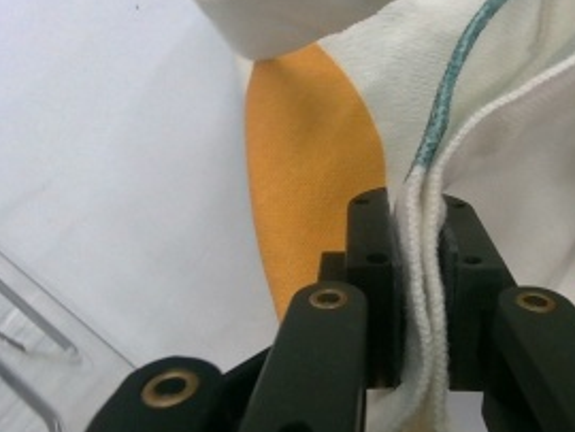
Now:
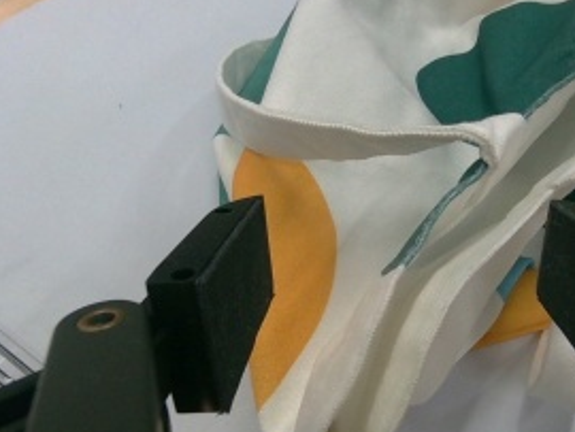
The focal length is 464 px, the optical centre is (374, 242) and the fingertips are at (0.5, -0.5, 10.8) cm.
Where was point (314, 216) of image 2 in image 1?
[348, 126]
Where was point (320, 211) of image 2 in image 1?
[357, 119]
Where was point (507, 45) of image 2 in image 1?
out of view
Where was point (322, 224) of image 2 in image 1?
[361, 137]
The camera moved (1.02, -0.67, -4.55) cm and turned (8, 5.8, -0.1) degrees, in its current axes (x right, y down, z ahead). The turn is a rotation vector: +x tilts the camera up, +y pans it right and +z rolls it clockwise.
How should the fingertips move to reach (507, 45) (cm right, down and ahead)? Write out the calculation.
Same point in image 1: out of view, so can't triangulate
Depth by eye ≈ 24.5 cm
Right of the camera = (x - centre x) · depth / focal length = (507 - 374) · 24.5 / 464 = 7.0 cm
Down from the camera = (y - centre y) · depth / focal length = (45 - 242) · 24.5 / 464 = -10.4 cm
From the fingertips = (right, down, depth) - fingertips = (7.0, -10.4, 24.5) - (0.5, -0.5, 10.8) = (6.5, -9.9, 13.7) cm
Between the fingers? no
